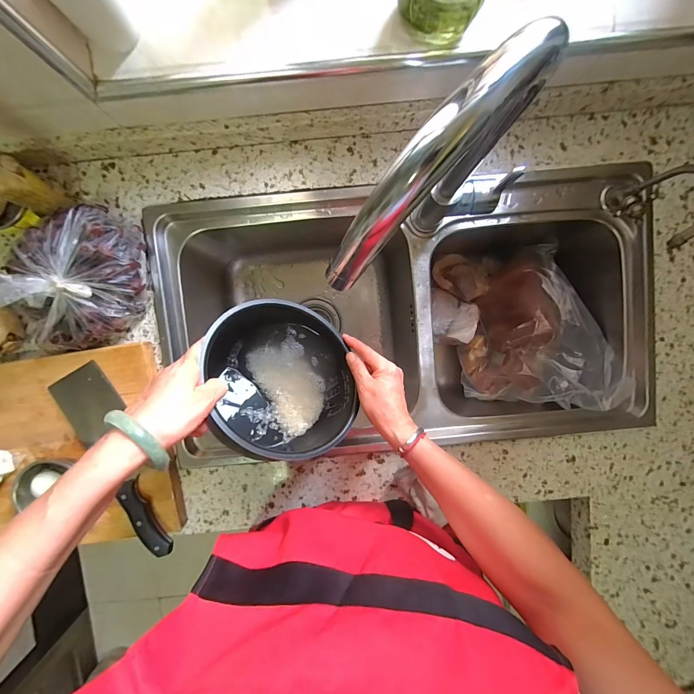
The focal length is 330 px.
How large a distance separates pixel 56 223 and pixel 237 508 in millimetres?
475

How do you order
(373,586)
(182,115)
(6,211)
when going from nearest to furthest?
(373,586), (182,115), (6,211)

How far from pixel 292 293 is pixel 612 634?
0.645 meters

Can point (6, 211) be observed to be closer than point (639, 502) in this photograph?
Yes

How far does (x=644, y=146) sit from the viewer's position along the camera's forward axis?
48.2 centimetres

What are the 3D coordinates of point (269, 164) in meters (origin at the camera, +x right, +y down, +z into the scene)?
(-0.113, -0.265, 0.481)

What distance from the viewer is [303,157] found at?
0.479 m

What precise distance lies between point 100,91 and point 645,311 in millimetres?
784

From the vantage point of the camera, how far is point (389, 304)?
683mm

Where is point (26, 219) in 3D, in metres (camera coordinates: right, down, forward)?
(-0.425, -0.169, 0.437)

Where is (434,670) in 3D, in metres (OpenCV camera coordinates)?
(0.049, 0.180, 0.183)

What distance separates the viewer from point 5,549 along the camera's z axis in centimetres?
22.7

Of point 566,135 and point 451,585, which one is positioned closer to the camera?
point 451,585

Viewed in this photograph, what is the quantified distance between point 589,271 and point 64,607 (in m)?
2.099

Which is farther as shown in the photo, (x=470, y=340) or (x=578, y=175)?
(x=470, y=340)

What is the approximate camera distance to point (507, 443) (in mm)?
524

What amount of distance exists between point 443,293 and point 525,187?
22.8 centimetres

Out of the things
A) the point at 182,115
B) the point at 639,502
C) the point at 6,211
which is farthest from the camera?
the point at 639,502

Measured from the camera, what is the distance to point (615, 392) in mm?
521

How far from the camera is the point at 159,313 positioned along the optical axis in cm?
49.7

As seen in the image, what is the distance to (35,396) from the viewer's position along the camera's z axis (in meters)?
0.481

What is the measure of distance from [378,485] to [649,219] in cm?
56.9

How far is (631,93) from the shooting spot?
0.444 metres
